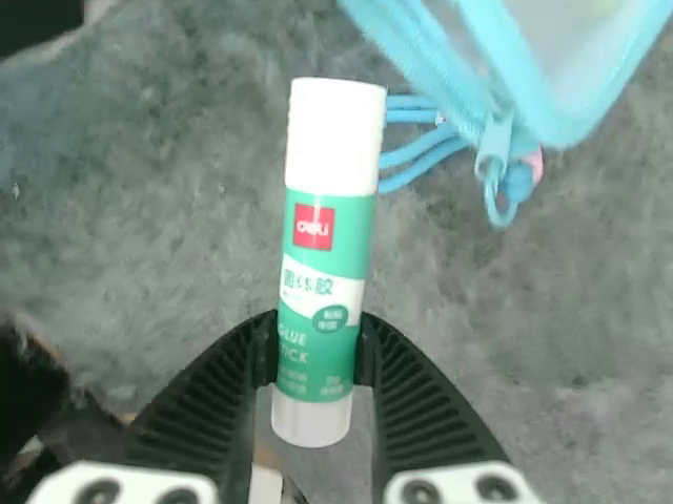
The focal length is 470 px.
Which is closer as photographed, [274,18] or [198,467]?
[198,467]

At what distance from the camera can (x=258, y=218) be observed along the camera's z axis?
0.735ft

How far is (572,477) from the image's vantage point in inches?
10.77

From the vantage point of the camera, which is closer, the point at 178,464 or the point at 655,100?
the point at 178,464

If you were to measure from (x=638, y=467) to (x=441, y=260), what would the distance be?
0.176 metres

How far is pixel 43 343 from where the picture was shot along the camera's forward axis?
23.9cm

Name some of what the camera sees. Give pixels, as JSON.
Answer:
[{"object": "teal cord", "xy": [421, 138]}]

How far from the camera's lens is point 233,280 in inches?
9.16

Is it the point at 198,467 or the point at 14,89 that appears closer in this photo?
the point at 198,467

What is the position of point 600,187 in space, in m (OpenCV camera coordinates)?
(0.120, -0.031, 0.225)

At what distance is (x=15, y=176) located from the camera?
0.706 feet

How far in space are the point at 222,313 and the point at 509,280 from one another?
5.69 inches

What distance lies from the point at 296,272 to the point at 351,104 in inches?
1.58

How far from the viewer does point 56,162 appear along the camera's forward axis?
0.214m

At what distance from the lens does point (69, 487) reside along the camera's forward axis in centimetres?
6.8

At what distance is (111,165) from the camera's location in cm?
21.5

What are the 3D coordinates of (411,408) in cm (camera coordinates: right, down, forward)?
(1.3, 3.1, 9.5)

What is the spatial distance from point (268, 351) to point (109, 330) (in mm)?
160
